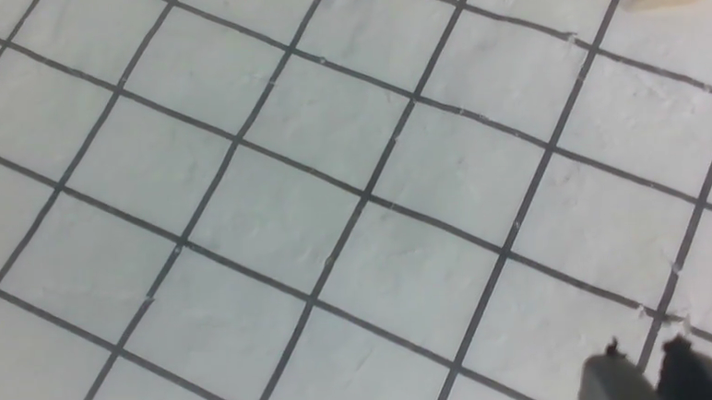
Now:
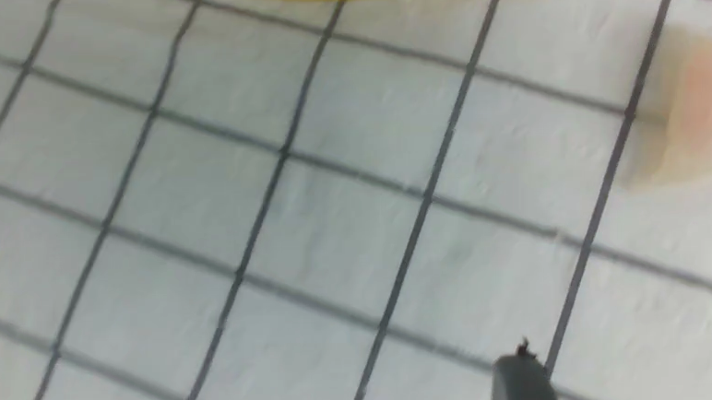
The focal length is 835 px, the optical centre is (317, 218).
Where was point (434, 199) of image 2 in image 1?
[467, 6]
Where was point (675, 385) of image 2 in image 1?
[663, 155]
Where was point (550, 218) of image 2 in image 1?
[564, 27]
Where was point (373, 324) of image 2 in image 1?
[407, 93]
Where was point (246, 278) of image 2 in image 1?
[296, 52]
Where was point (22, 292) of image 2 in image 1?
[83, 46]
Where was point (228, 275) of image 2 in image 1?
[280, 48]
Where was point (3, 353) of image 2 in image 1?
[57, 93]
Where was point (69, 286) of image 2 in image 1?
[129, 45]
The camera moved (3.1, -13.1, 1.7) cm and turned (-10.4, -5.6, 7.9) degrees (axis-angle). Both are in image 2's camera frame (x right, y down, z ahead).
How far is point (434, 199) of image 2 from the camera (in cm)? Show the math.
In image 1: (467, 6)
Lens distortion: small
With the camera's turn undone = (467, 6) rotated by (10.4, 5.6, -7.9) degrees = (522, -199)
Parallax in y = -199 − 199 = -398 px
Pixels from centre = -199 − 218 = -417 px
Depth = (focal length × move down − pixels from centre × move ahead) ÷ parallax = (835 × (-13.1) − (-417) × 1.7) ÷ (-398) = (-10938.5 − (-708.9)) ÷ (-398) = -10229.6 ÷ (-398) = 25.7 cm
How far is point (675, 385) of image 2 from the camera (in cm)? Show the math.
In image 1: (663, 155)
Lens distortion: small
With the camera's turn undone = (663, 155) rotated by (10.4, 5.6, -7.9) degrees = (754, -66)
Parallax in y = -66 − 385 = -451 px
Pixels from centre = -66 − 218 = -284 px
Depth = (focal length × move down − pixels from centre × move ahead) ÷ parallax = (835 × (-13.1) − (-284) × 1.7) ÷ (-451) = (-10938.5 − (-482.8)) ÷ (-451) = -10455.7 ÷ (-451) = 23.2 cm
